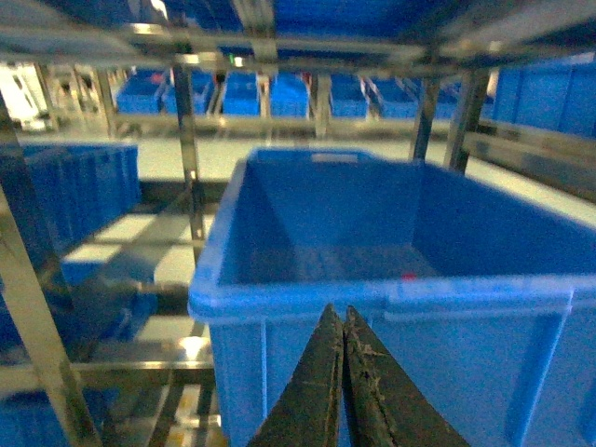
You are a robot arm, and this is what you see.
From where this photo was taken, how far away is the spot at [94, 345] (cm)?
44.2
Of the two, the spot at [573, 111] and the spot at [460, 155], which is closest to the camera?
spot at [573, 111]
Looking at this photo, what's the depth of the spot at [108, 192] (cm)?
87.2
